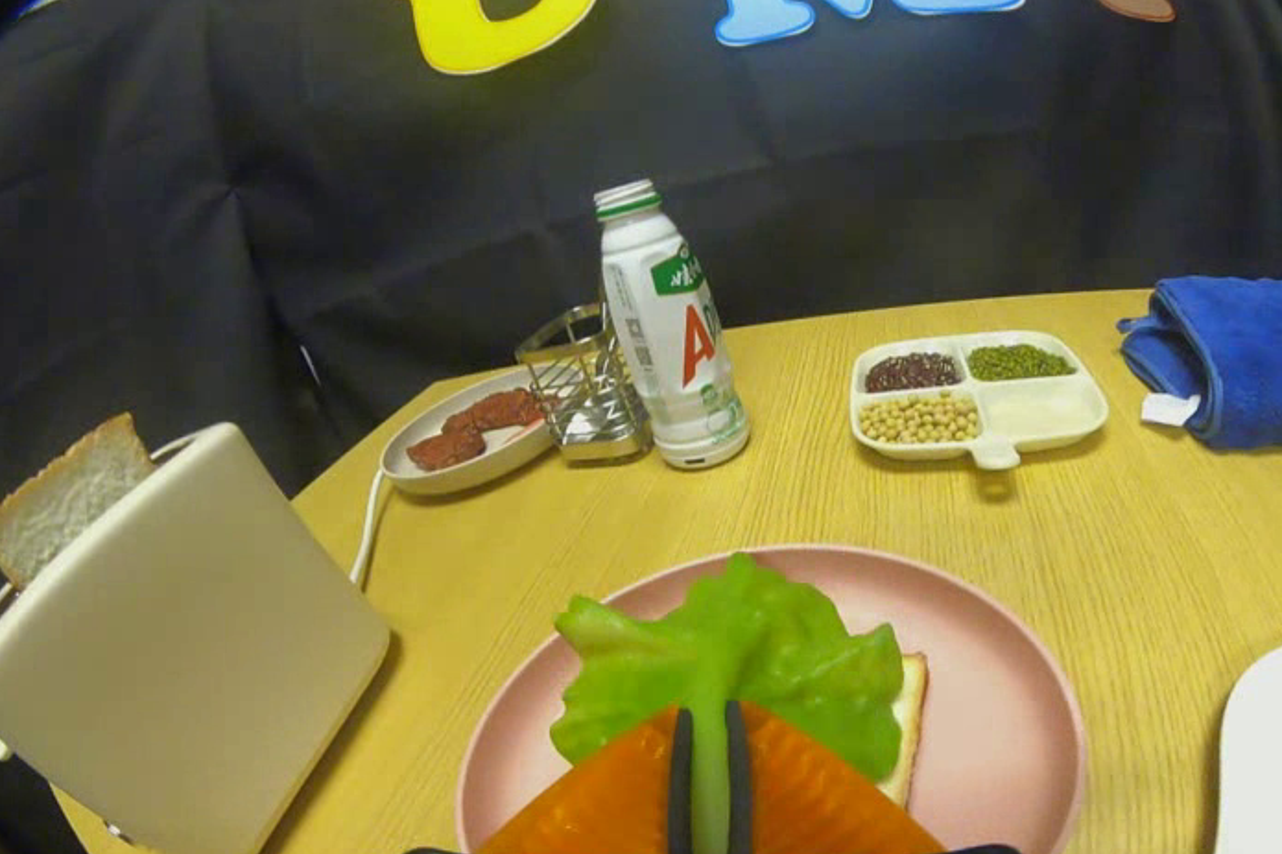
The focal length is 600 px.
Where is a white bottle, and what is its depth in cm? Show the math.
Location: (670, 331)
Endpoints: (617, 342), (715, 310)
Apparent size = √((715 - 617)² + (342 - 310)²) = 103 px
Actual size ≈ 6.4 cm
Distance = focal length × actual size / apparent size = 600 × 6.4 / 103 = 37.3 cm
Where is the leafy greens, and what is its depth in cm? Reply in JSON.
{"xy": [735, 653], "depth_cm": 15.9}
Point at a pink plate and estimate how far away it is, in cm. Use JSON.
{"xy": [1033, 709], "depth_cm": 16.1}
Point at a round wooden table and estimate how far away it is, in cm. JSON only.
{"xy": [1177, 543], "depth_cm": 22.4}
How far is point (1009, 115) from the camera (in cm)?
50.6
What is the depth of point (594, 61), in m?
0.570
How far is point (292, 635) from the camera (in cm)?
22.7
